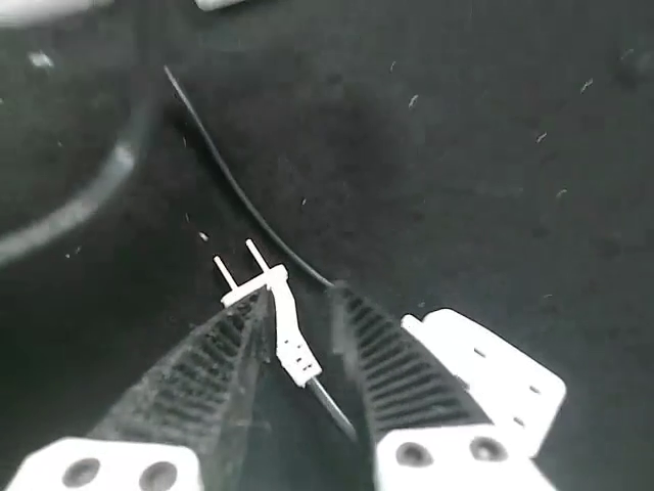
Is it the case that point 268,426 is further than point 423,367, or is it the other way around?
point 268,426

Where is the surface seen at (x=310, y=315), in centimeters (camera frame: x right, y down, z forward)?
(-0.4, 2.8, 16.9)

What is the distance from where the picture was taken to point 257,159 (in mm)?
182

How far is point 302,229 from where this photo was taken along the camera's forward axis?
177mm

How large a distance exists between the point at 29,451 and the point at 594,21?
0.299 meters

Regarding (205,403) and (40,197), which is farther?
(40,197)

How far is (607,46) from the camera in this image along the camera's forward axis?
22.8 cm

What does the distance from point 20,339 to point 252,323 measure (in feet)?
0.297

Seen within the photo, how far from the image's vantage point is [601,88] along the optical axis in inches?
8.67

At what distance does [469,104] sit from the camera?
0.205 meters

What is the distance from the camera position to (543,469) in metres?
0.169

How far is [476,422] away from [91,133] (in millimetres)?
162

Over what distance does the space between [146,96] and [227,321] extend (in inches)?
4.36

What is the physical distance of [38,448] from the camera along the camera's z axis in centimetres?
14.5

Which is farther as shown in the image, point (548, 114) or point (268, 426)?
point (548, 114)

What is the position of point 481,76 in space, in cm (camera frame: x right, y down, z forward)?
(7.2, -7.3, 21.0)

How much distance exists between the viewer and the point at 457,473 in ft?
0.224
